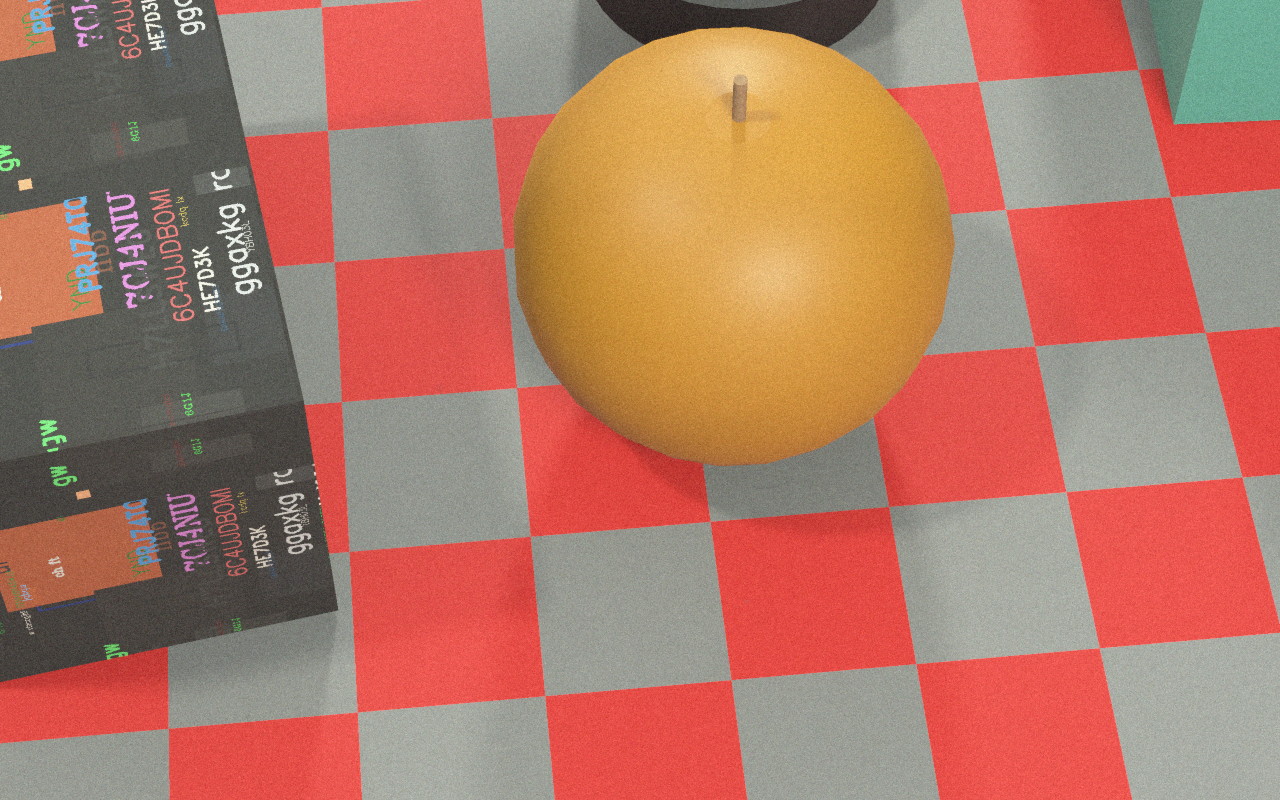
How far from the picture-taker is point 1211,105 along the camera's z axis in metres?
0.61

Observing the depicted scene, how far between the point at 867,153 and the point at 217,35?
0.395ft

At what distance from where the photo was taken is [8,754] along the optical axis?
531 mm

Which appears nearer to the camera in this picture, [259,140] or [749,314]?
[749,314]

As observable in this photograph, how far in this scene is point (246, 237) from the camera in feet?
1.67

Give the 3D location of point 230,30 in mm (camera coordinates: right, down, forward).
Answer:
(-88, -79, 629)

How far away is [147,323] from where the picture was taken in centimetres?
49.7

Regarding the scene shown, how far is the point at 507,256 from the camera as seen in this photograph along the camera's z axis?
595 mm

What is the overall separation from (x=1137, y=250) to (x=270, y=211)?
17.8cm

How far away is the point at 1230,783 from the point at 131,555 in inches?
7.93

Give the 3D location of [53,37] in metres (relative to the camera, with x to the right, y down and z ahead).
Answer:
(-0.107, -0.066, 0.533)

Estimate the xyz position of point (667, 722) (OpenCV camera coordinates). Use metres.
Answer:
(0.005, 0.059, 0.535)

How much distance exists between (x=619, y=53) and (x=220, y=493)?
165 millimetres

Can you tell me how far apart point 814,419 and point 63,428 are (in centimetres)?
13.4

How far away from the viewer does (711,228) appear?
1.672ft

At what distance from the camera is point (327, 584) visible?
21.22 inches

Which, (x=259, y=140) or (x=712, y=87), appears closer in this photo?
(x=712, y=87)

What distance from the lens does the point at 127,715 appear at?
0.54 meters

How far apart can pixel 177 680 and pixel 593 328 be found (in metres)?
0.10

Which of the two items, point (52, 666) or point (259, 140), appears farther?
point (259, 140)

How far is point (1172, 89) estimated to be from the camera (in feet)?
2.02
